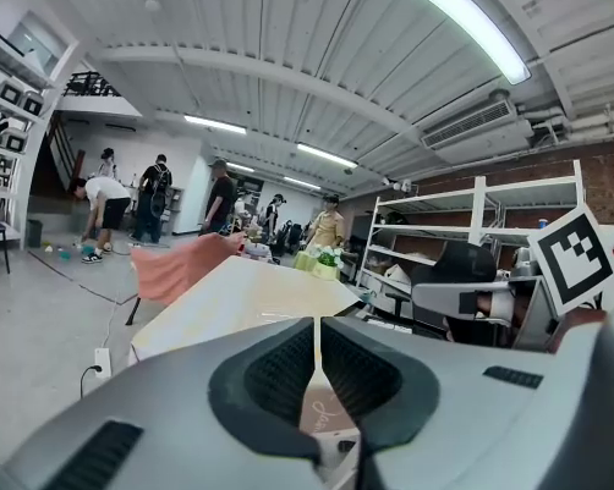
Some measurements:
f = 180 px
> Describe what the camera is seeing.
A wide-angle view past dark gripper fingers toward a light table in a workshop-like room, with several people standing around, white shelving on the right and a black-and-white square marker at the right edge.
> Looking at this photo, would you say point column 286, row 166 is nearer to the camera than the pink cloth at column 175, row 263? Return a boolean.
False
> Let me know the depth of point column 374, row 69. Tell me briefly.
About 4.7 feet.
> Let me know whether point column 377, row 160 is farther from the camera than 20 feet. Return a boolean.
False
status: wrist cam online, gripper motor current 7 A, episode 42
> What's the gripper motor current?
The gripper motor current is 7 A.
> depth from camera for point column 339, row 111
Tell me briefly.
Estimated at 7.8 feet.
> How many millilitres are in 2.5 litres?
2500 mL
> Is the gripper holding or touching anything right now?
It looks like a flat, light-brown piece with white handwriting-style lettering is between the fingers, though I can't tell if it's actually gripped.
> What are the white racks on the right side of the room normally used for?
storing things on shelves
